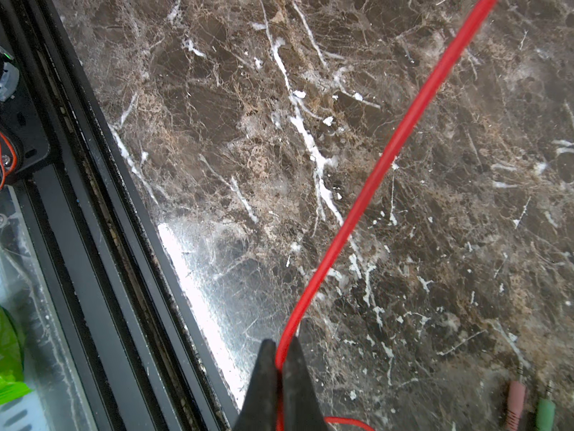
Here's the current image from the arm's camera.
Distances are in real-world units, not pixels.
how far apart the point at (39, 367) and the point at (527, 44)
Roughly is fine. Reply in plain English.
The distance of the point at (39, 367) from the point at (527, 44) is about 54 cm.
depth of the marble table at (495, 187)
Roughly is fine. Reply in plain English.
Measured from the camera, the marble table at (495, 187) is 23 cm away.
How far does the point at (303, 64) lie from the point of view of this shot? Roughly is fine. Reply in plain English.
The camera is separated from the point at (303, 64) by 25 cm.
Estimate depth: the point at (42, 231). Roughly is fine. Reply in plain English.
Relative to the camera, the point at (42, 231) sits at a depth of 21 cm.
Measure how far the marble table at (495, 187) and the point at (345, 75) are from each other. Roughly is fine. Reply in plain English.
Straight-line distance, the marble table at (495, 187) to the point at (345, 75): 18 cm.
